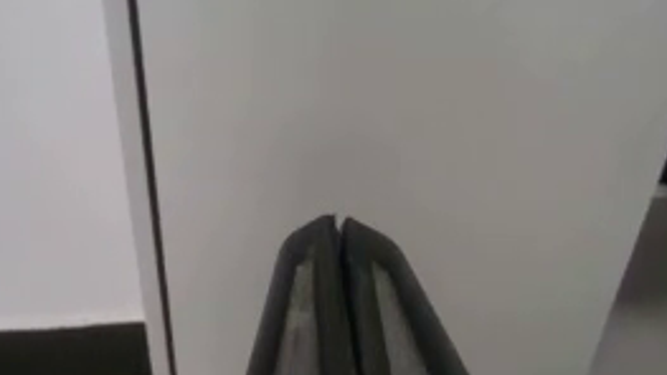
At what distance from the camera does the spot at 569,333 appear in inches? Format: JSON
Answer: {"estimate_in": 18.1}
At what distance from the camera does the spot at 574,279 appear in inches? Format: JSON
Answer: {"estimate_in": 17.2}
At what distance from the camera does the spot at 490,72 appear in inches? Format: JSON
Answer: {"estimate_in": 13.9}
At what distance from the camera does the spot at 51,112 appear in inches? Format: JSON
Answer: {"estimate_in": 24.9}
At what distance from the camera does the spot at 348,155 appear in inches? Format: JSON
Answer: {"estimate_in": 14.3}
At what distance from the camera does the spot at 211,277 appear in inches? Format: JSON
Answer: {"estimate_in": 15.1}
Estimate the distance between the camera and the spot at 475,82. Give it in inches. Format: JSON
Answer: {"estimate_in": 14.0}
